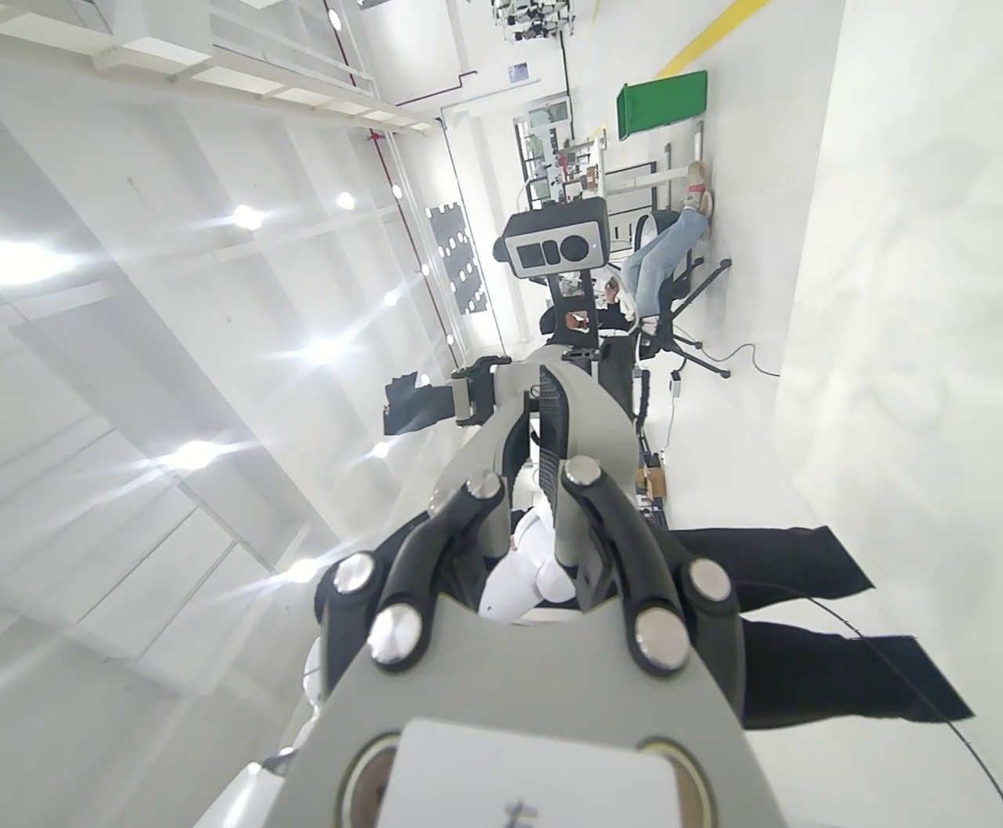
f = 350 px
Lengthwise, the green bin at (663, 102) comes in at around 49 cm.
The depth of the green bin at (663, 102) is 195 cm.
